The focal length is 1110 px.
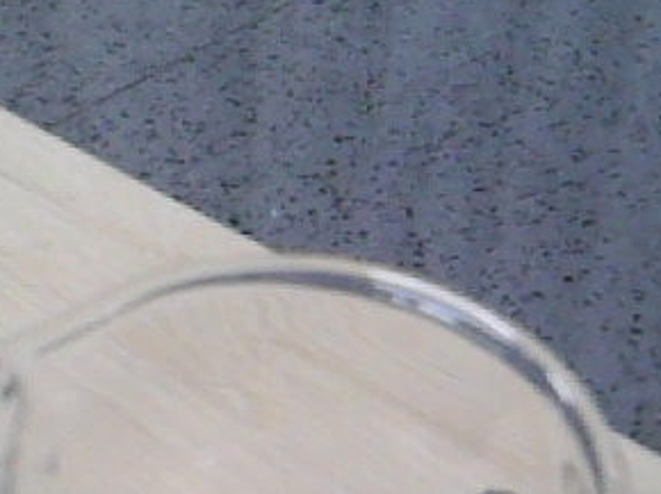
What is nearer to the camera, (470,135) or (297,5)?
(470,135)

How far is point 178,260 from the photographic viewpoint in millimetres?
195

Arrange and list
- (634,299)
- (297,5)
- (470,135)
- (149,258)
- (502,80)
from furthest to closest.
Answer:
(297,5), (502,80), (470,135), (634,299), (149,258)

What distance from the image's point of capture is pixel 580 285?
0.738 ft

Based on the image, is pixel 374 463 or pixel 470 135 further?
pixel 470 135

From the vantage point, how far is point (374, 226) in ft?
0.783

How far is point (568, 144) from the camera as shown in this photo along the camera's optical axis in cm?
26.9

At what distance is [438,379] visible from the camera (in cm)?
12.2

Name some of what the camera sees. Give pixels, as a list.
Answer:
- pouring lip (17,383)

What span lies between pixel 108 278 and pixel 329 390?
7.8 centimetres

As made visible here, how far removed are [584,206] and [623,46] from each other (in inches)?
3.24

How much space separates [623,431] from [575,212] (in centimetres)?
6.7

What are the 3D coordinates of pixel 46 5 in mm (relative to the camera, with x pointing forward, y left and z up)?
(319, 81, 69)

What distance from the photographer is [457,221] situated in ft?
0.791

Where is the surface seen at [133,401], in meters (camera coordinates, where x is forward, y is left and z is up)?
(0.118, 0.021, -0.017)

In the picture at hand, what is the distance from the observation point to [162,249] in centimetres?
19.8

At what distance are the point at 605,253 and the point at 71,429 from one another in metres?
0.148

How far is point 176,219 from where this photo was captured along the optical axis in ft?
0.675
